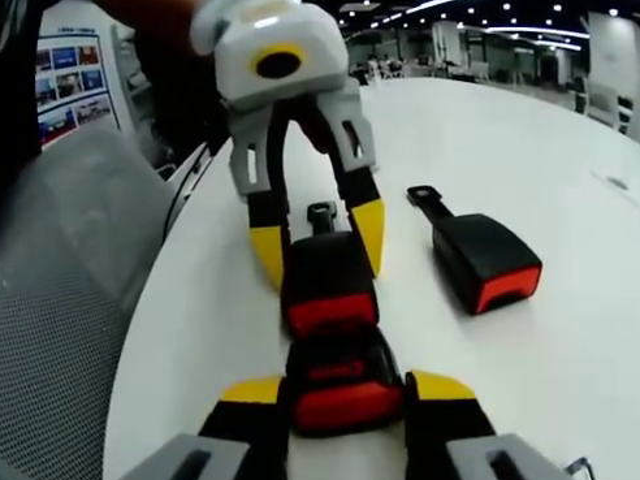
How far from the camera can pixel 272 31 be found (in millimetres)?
103

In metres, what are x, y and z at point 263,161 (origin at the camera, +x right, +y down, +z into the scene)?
(-0.036, -0.050, 0.169)

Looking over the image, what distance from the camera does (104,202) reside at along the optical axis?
0.783 feet

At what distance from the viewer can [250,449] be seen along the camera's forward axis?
54 millimetres

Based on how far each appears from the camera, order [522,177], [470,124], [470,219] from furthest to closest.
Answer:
[470,124] → [522,177] → [470,219]

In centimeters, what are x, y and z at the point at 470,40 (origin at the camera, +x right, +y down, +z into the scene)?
(287.6, -406.0, 379.4)

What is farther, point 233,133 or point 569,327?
point 233,133

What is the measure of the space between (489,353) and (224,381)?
0.479 ft

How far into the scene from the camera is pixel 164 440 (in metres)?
0.105

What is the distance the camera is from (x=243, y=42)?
10.6 centimetres

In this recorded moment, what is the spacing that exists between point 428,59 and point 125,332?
20.101ft

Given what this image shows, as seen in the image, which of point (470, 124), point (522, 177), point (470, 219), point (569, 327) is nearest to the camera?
point (569, 327)

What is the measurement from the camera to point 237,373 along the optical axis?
0.138 meters

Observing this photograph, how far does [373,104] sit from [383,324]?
2.325 feet

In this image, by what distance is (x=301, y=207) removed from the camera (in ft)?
0.904

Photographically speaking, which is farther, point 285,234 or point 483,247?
point 285,234

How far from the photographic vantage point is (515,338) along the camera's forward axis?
0.115 m

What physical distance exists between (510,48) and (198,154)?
5.926m

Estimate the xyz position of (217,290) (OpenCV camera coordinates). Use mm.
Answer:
(-79, 38, 199)

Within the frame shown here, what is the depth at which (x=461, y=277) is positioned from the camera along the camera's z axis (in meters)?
0.139

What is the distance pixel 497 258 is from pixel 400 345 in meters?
0.072

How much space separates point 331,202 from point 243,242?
9.0 centimetres

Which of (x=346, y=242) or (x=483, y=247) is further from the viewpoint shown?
(x=346, y=242)
